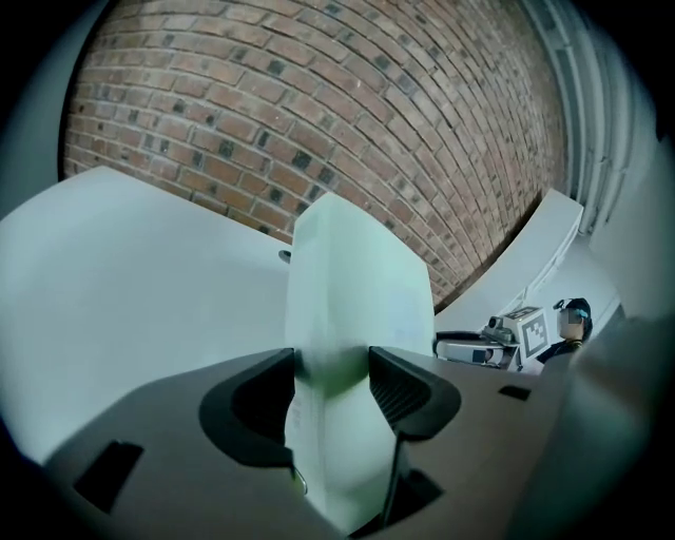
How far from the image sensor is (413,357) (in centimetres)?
7.2

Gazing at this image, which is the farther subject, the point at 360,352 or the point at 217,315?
the point at 217,315

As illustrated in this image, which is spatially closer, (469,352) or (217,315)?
(469,352)

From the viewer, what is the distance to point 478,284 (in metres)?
0.79

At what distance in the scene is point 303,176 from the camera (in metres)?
0.40

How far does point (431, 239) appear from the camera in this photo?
62.0 cm

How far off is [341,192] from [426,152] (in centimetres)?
30.7

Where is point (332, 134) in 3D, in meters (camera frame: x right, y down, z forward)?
(-0.004, -0.350, 0.337)

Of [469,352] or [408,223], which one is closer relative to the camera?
[469,352]

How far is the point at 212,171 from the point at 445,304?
1.37m

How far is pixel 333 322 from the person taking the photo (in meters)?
0.10

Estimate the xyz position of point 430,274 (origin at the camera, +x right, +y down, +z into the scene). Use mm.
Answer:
(512, 26, 770)

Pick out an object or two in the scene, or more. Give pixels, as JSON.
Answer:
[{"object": "brick wall", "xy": [349, 105]}]

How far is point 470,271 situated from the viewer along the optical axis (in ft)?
2.79

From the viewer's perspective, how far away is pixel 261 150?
0.33m

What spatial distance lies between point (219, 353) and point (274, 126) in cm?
48.8

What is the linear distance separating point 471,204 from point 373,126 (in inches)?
21.21

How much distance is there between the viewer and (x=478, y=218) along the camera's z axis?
1.934ft
